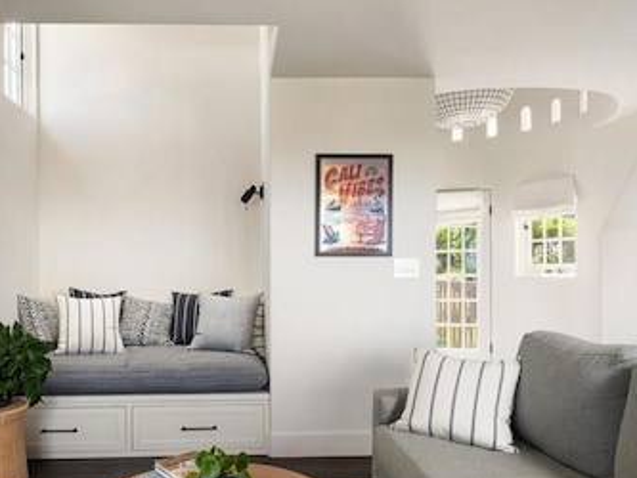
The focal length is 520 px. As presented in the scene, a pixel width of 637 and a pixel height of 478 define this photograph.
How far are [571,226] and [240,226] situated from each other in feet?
10.8

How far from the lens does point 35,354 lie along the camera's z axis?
2618mm

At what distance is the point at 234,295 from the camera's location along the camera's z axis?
4.23 meters

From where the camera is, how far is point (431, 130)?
3.38 metres

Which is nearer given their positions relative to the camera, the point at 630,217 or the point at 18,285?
the point at 18,285

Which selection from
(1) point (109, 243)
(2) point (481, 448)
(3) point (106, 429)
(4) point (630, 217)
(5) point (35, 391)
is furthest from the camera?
(4) point (630, 217)

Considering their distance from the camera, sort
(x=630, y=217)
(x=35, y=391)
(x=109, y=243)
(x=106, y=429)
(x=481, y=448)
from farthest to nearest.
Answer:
(x=630, y=217)
(x=109, y=243)
(x=106, y=429)
(x=35, y=391)
(x=481, y=448)

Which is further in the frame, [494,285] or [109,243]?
[494,285]

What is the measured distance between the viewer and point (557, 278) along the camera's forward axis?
5.42 metres

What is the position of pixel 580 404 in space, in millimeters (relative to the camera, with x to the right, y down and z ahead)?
(937, 604, 1945)

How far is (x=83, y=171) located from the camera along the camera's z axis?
13.4 ft

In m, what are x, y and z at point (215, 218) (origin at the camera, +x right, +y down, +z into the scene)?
(-0.87, -0.16, 4.25)

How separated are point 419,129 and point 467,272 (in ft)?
9.70

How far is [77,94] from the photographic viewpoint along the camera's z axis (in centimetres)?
412

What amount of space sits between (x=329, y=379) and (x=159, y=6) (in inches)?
88.8

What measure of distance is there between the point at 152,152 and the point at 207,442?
92.9 inches

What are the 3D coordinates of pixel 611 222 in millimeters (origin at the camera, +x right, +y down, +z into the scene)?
(2631, -132, 5007)

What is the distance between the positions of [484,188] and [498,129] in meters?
0.64

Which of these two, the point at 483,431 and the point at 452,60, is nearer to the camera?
the point at 483,431

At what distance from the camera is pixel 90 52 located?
4.17 meters

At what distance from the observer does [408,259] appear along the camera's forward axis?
131 inches

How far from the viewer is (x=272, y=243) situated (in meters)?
3.23

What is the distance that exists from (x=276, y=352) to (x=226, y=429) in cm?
58
